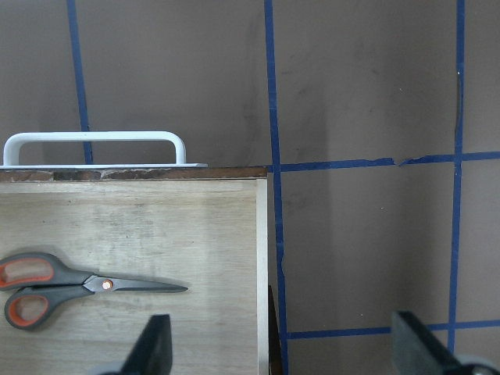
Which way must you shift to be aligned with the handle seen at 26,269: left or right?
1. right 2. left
2

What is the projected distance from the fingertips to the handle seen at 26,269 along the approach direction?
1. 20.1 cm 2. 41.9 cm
1

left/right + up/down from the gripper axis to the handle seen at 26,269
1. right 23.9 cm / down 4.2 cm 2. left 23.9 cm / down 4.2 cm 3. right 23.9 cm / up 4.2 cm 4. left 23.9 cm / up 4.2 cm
2

